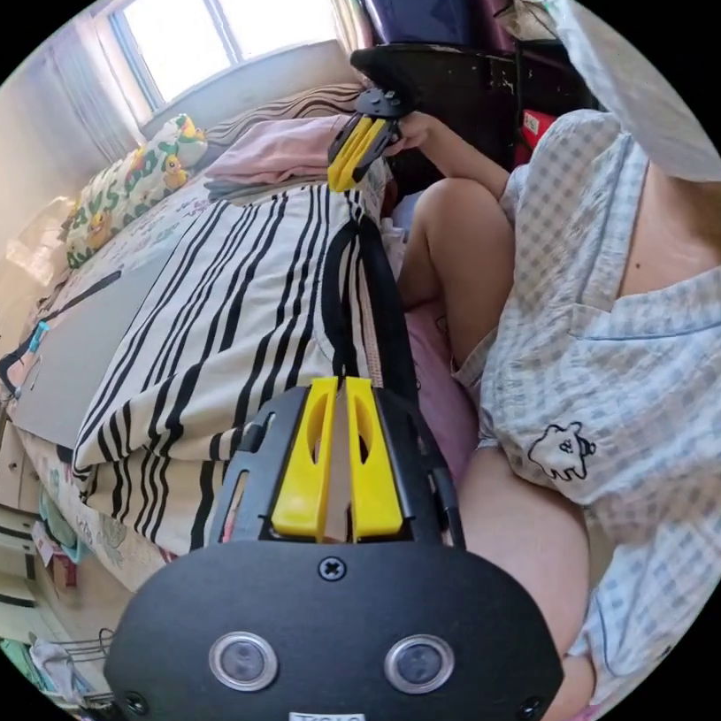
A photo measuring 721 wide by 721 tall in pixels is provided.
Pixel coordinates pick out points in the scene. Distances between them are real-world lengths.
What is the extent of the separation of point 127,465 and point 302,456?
1.208ft

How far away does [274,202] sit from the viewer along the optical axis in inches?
20.67

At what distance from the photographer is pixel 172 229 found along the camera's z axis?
0.658 m

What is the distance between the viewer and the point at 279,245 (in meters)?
0.412

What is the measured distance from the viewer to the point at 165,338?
331 millimetres

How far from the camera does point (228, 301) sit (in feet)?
1.142

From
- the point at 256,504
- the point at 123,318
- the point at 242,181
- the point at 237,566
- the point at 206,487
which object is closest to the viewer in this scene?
the point at 237,566

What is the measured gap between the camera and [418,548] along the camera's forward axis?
4.8cm

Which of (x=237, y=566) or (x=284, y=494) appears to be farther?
(x=284, y=494)

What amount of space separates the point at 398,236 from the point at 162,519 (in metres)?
0.994

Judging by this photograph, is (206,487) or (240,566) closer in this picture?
(240,566)

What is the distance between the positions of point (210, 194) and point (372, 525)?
1012 mm

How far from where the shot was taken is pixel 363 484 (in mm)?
71

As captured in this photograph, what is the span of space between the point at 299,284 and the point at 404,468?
1.051ft

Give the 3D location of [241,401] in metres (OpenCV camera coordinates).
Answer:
(-0.128, 0.043, 0.244)

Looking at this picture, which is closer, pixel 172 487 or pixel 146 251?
pixel 172 487

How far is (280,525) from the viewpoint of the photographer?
0.185 feet

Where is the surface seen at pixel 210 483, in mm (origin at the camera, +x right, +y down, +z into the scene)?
(-161, 133, 217)

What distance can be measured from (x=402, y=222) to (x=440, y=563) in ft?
3.719

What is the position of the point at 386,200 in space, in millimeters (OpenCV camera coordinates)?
(137, -778, 1068)

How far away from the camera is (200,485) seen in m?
0.218

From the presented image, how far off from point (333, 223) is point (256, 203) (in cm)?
30.0

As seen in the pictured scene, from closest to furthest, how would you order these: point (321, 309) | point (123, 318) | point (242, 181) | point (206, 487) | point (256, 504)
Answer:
point (256, 504), point (206, 487), point (321, 309), point (123, 318), point (242, 181)
